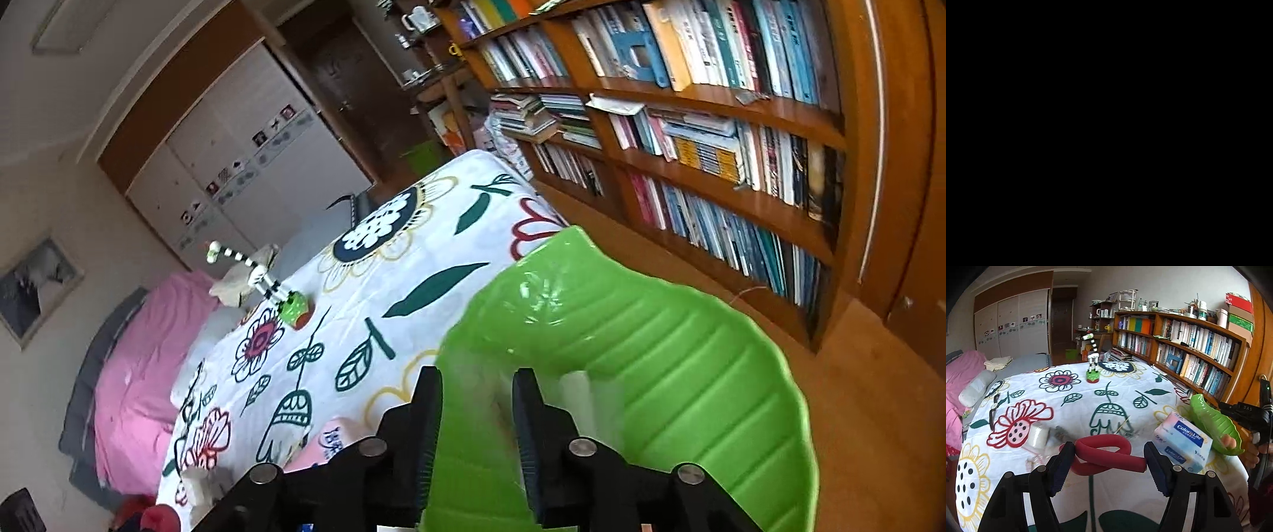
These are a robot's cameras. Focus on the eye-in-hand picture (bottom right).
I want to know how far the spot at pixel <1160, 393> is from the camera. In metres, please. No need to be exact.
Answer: About 0.40 metres
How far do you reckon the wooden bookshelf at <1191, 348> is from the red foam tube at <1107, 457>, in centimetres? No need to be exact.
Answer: About 106 centimetres
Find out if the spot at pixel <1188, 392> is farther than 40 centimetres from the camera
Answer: Yes
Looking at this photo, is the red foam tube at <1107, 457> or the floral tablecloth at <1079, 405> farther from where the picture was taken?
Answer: The floral tablecloth
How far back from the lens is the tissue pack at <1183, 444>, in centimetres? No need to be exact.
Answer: About 19 centimetres
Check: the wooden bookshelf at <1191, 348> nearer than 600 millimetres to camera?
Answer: No
